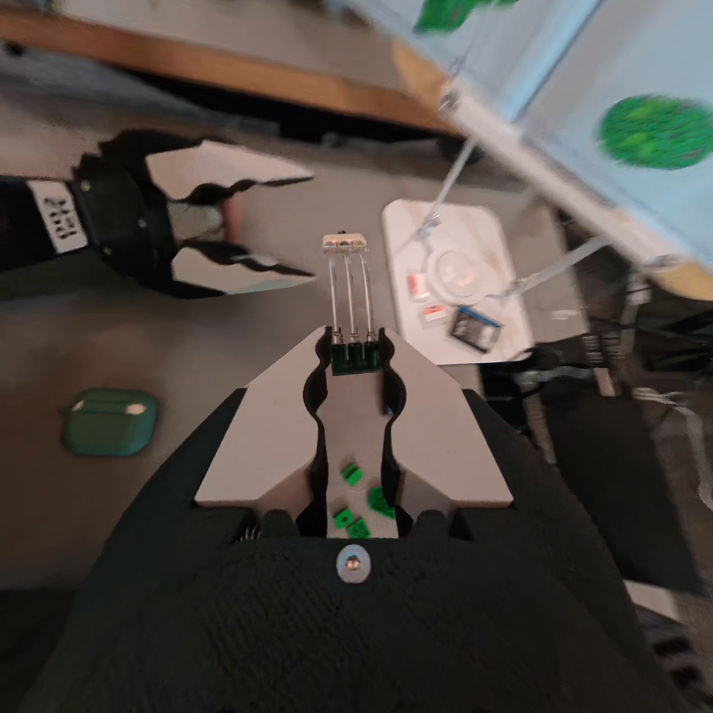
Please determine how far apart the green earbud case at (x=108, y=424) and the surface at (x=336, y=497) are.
7.6 inches
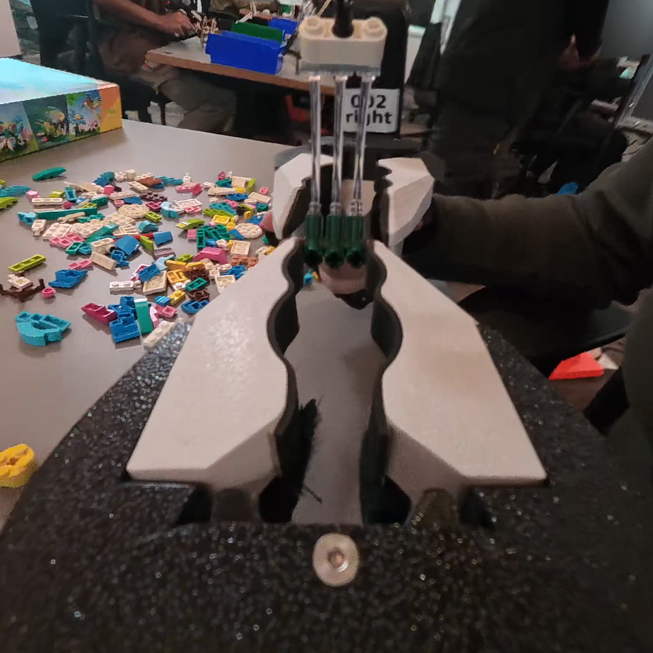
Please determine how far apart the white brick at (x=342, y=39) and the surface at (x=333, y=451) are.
8.0 inches
